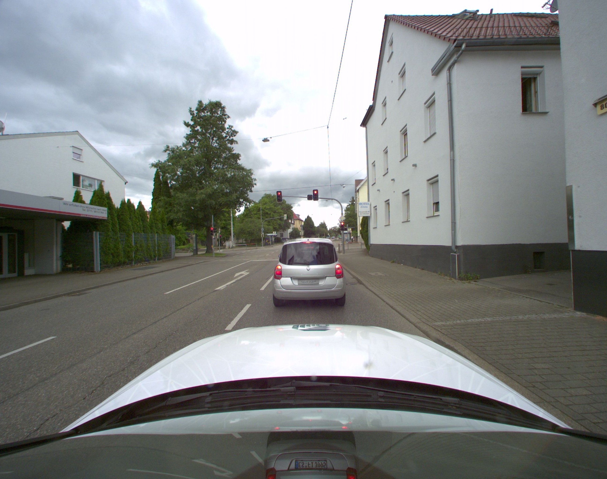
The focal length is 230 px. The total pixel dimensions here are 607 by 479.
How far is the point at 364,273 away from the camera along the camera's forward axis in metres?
9.12

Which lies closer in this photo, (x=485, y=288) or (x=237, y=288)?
(x=485, y=288)

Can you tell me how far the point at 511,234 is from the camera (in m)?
6.99

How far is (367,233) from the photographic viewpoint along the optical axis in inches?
667

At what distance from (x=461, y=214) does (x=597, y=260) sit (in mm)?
3505

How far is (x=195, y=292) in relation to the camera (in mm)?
6917

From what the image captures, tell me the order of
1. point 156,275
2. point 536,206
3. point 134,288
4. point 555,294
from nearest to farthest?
point 555,294 → point 536,206 → point 134,288 → point 156,275

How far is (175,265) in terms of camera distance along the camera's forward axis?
15658 mm

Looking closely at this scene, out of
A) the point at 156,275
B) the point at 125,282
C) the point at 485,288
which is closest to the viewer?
the point at 485,288

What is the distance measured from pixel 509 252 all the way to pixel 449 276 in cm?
180

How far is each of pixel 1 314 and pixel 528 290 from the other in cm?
1268

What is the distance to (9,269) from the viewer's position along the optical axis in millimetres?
10867

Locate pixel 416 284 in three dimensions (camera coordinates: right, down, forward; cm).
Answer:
(323, 136, 675)

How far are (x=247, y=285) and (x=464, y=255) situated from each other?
22.7 ft

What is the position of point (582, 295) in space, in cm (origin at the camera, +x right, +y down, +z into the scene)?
(465, 97, 385)

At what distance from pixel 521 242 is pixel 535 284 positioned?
1818mm

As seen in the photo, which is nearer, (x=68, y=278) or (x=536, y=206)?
(x=536, y=206)

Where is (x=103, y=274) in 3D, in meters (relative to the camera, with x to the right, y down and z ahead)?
(-10.44, 1.82, 11.58)

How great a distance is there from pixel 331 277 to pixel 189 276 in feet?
27.1

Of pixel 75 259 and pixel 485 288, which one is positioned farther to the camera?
pixel 75 259

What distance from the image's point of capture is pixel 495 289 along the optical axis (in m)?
5.63

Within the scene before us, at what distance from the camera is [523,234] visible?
23.0ft

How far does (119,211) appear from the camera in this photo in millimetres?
14036
